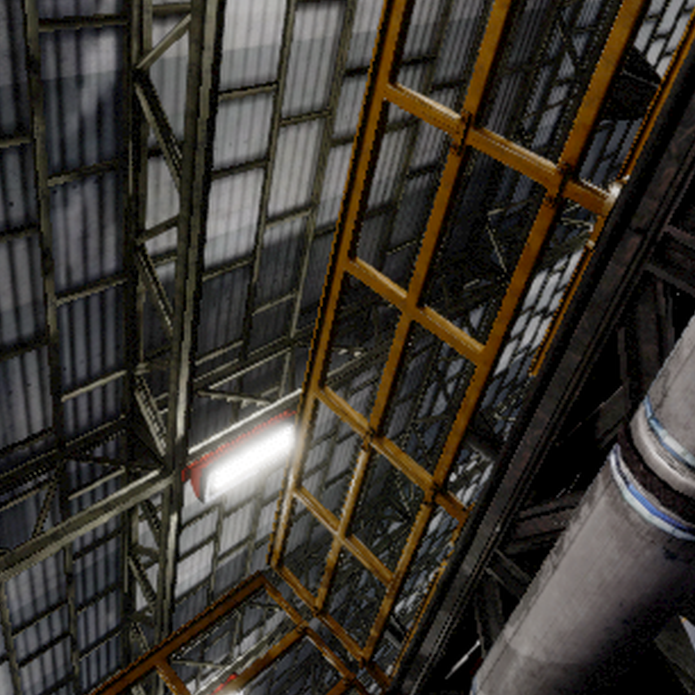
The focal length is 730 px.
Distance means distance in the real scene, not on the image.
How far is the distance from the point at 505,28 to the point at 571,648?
2.50 metres

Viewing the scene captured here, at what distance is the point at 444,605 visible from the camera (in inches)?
176

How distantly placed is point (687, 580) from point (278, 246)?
7.81m

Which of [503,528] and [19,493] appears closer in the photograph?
[503,528]

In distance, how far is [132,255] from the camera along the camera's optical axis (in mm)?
7717

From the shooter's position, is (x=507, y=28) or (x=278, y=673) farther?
(x=278, y=673)

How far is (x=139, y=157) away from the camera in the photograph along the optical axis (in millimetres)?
7038

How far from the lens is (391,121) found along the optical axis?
394 inches

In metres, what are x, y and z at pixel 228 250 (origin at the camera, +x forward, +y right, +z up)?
(9.11, -1.52, 1.25)

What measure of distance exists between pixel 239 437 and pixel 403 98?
695cm

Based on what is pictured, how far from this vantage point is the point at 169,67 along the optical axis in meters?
6.86

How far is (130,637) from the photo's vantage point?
13.0 metres

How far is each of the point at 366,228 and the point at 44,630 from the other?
7788 mm

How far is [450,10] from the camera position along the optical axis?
9.37m

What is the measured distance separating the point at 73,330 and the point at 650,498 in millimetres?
6879

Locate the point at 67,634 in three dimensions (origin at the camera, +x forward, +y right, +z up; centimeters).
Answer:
(1164, -439, -443)

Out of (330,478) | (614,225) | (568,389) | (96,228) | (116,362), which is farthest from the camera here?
(330,478)

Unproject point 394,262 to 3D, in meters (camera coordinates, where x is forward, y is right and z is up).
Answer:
(12.44, 0.79, 1.51)

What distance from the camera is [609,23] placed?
10.7 m

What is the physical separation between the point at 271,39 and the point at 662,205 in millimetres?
6014

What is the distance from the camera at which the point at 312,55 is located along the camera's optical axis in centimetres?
815

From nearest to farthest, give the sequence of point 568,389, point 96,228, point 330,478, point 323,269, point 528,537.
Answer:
point 568,389 < point 528,537 < point 96,228 < point 323,269 < point 330,478

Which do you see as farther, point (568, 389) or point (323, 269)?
point (323, 269)
